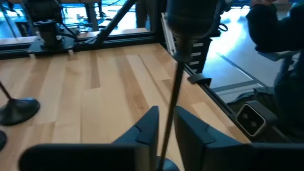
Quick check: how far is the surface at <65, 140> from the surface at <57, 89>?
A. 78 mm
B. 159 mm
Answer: B.
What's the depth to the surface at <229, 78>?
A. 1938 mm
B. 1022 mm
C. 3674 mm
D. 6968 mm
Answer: A.
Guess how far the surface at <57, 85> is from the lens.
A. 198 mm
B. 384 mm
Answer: B.
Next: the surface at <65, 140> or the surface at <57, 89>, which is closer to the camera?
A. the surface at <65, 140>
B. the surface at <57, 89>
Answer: A.
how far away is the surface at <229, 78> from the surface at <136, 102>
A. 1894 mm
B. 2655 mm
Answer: A.
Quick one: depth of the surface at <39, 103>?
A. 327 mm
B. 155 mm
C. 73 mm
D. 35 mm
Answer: A.
